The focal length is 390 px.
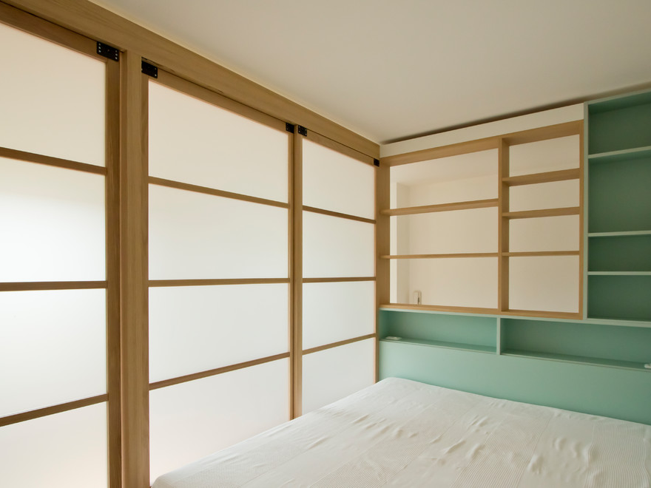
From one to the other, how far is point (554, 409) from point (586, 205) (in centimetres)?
123

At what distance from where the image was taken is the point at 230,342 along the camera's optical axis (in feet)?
6.91

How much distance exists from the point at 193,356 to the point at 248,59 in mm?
1503

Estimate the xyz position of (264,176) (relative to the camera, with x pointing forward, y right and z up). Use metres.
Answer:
(2.33, -0.36, 0.40)

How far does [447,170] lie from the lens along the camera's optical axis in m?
3.96

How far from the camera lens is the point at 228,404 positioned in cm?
209

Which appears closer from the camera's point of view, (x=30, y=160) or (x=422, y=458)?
(x=30, y=160)

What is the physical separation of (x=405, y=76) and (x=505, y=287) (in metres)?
1.56

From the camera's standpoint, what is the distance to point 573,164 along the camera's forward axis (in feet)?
12.4

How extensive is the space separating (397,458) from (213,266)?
49.6 inches

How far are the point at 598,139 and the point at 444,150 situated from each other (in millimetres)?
989

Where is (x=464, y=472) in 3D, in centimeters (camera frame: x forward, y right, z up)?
(160, 57, -94)

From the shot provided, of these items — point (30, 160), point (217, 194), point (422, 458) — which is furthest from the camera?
point (217, 194)

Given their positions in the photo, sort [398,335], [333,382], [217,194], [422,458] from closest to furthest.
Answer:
[422,458]
[217,194]
[333,382]
[398,335]

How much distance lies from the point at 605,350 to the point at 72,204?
3018mm

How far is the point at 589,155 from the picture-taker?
233 cm

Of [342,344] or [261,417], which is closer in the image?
[261,417]

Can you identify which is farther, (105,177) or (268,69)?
(268,69)

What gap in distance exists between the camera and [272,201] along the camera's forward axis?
7.75ft

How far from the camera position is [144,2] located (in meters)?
1.60

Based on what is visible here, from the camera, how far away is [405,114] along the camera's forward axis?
2.71m

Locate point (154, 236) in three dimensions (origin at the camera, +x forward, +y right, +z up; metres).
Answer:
(1.80, -0.76, 0.03)

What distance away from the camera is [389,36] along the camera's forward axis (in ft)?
5.83
